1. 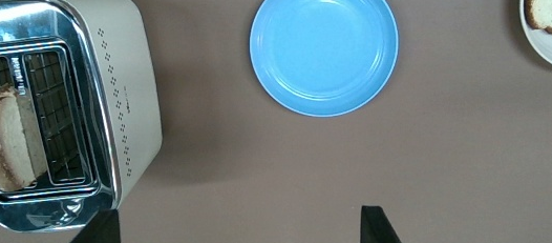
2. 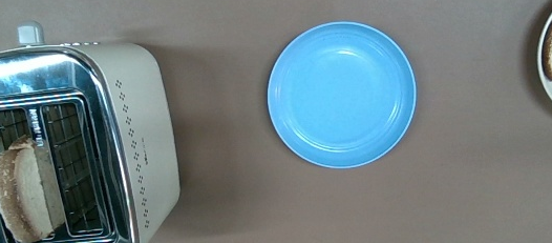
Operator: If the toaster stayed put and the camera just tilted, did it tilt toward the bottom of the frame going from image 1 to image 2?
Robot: No
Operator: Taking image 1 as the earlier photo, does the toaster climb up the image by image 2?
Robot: No
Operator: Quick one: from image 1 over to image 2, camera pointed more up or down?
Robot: Up
